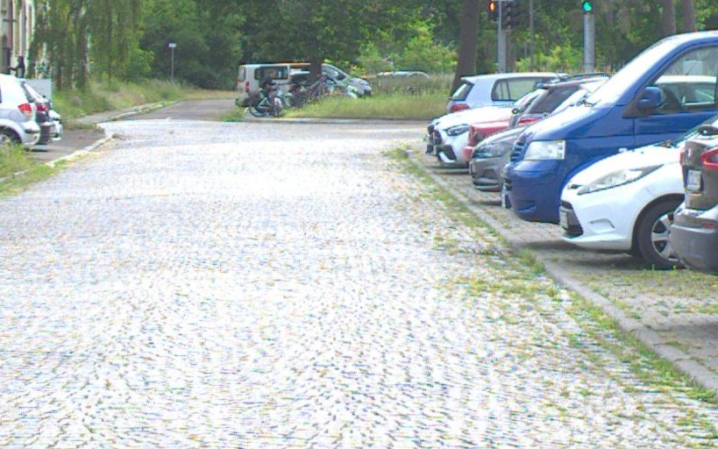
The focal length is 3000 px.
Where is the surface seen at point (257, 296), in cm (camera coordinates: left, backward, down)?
(67, -1982, 47)

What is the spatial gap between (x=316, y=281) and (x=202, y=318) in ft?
12.5

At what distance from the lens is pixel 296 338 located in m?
17.0

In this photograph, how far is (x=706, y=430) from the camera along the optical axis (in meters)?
13.4

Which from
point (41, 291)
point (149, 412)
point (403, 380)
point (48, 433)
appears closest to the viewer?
point (48, 433)

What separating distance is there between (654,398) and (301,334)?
2936 mm

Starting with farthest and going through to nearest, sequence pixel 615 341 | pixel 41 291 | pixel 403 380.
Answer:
1. pixel 41 291
2. pixel 615 341
3. pixel 403 380

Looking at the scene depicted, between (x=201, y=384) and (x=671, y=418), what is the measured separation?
2.32m

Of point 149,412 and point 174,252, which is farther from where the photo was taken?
point 174,252

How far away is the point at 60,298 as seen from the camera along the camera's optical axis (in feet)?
64.6

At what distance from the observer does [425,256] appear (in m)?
25.5

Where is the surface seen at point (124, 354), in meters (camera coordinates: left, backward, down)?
(1.23, -15.85, 0.68)

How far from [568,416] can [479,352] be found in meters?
2.78

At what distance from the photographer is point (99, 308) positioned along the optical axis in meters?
19.0

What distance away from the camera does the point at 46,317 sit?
60.2 ft

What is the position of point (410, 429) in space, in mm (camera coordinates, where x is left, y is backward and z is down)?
(-219, -12704, 855)

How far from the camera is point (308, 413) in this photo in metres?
13.3

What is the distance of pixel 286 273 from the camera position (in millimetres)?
22905

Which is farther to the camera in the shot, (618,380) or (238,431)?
(618,380)

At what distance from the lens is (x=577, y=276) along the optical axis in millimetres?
23557

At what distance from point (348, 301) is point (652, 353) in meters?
2.99

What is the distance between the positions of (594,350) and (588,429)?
438cm

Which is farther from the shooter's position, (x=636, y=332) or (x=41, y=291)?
(x=41, y=291)
